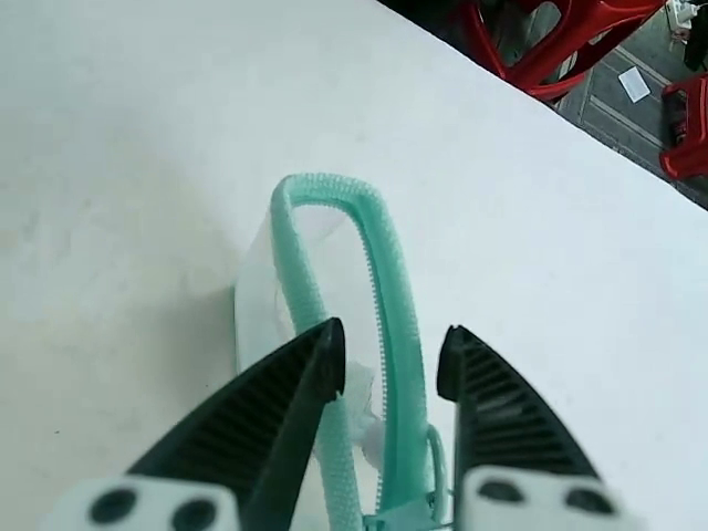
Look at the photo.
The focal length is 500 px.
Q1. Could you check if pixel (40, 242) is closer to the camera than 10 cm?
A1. No.

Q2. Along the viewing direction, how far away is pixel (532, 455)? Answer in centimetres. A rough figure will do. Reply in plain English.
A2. Pixel (532, 455) sits about 9 cm away.

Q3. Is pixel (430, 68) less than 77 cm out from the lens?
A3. Yes.

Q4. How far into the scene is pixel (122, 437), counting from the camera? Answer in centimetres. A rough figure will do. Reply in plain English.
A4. Looks like 28 cm.

